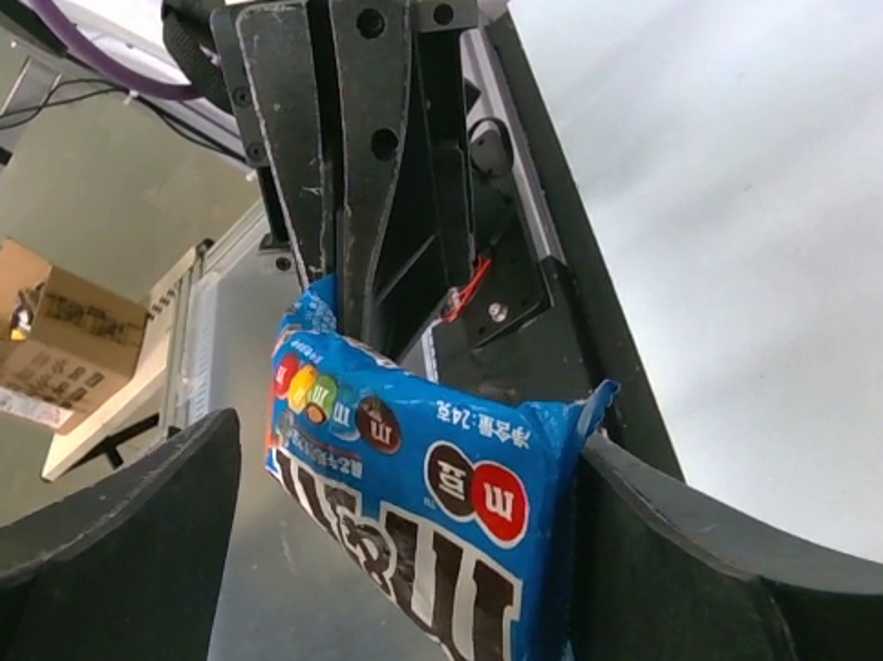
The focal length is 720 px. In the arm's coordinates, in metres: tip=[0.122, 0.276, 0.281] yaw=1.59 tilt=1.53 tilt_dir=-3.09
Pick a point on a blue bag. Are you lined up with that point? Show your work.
Blue bag: at (441, 484)
Going straight down, the gripper lands at: (837, 635)
Gap right in the image ~ 0.021 m, ignoring height (the point only appears left of the landing spot because of the viewpoint)
Gap up in the image ~ -0.023 m, ignoring height (the point only appears above the landing spot because of the viewpoint)
Image right, in the arm's axes = (cos(yaw), sin(yaw)) = (cos(1.59), sin(1.59)) = (-0.019, 1.000)
Image up, in the arm's axes = (-sin(yaw), cos(yaw)) = (-1.000, -0.019)
Move = gap right * image right + gap up * image up = 0.021 * (-0.019, 1.000) + (-0.023) * (-1.000, -0.019) = (0.023, 0.021) m
Goal = tip + move = (0.122, 0.276) + (0.023, 0.021) = (0.145, 0.297) m
Length of the move = sqrt(0.023**2 + 0.021**2) = 0.031 m
Lined up (within 0.02 m)? 0.031 >= 0.02, so no
